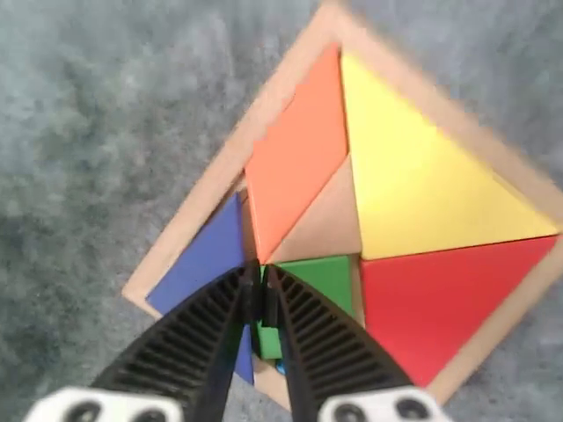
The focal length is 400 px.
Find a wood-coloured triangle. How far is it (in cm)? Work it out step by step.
Pixel: (327, 230)
Endpoints: (308, 208), (360, 249)
Size in the image = √((360 - 308)² + (249 - 208)²) = 66 px
True size ≈ 2.3 cm
Distance from the camera = focal length × true size / size in the image = 400 × 2.3 / 66 = 13.9 cm
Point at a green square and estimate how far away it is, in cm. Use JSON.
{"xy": [327, 274], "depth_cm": 14.2}
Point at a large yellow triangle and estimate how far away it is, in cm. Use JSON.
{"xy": [427, 198], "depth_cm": 13.6}
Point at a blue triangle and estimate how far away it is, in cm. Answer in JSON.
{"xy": [214, 252], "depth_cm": 14.5}
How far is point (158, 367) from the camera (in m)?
0.084
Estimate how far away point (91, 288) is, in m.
0.154
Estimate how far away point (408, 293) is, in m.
0.141
